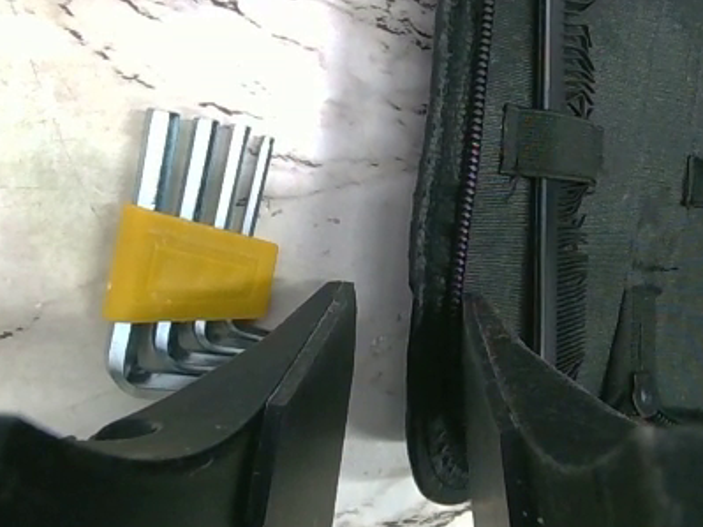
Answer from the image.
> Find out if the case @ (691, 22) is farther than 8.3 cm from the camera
Yes
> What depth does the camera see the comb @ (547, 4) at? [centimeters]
15.8 cm, roughly.
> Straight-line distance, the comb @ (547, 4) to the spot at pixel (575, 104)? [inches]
Somewhere around 1.1 in.
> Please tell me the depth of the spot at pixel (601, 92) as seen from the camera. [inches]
Roughly 6.9 in from the viewpoint.
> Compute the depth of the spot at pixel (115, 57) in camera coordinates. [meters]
About 0.141 m.
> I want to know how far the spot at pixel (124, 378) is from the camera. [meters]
Roughly 0.144 m.
